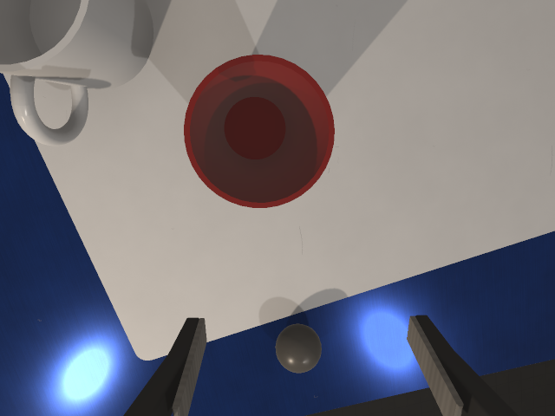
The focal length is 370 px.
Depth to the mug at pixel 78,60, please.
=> about 7.3 inches
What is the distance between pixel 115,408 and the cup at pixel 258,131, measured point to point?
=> about 11.2 inches
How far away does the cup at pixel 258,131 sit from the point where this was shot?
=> about 11.3 inches
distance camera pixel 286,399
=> about 13.9 inches
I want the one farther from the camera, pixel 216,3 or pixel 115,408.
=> pixel 115,408
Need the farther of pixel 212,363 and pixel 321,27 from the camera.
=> pixel 212,363
